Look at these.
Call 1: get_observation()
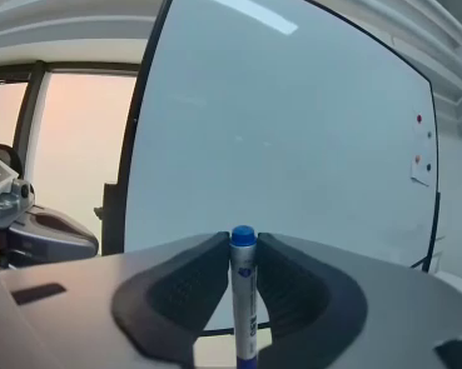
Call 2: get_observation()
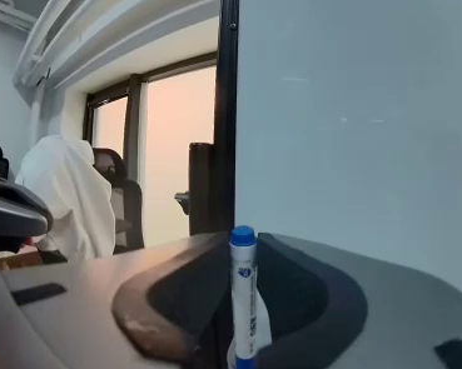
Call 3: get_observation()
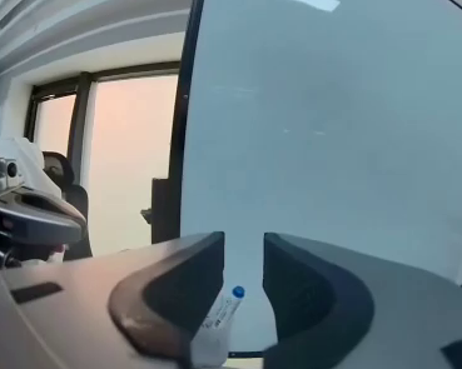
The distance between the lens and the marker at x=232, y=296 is 28.1cm.
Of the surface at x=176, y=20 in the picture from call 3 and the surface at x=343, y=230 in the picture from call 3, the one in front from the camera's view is the surface at x=343, y=230 in the picture from call 3.
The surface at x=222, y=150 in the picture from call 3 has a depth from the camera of 25.3cm.
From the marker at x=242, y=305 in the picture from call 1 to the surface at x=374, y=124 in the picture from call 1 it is 60.7cm.
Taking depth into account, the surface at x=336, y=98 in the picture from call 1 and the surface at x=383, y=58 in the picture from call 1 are 36.7cm apart.
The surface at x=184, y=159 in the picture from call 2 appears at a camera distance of 131.1cm.
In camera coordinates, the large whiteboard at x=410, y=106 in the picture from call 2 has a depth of 11.0cm.
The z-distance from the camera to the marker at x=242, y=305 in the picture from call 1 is 12.8cm.
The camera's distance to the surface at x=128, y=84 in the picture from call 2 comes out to 139.5cm.
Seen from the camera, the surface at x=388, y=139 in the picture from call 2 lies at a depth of 12.1cm.
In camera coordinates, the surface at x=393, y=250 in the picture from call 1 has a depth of 54.8cm.
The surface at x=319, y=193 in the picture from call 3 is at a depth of 26.1cm.
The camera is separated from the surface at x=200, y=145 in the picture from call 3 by 25.2cm.
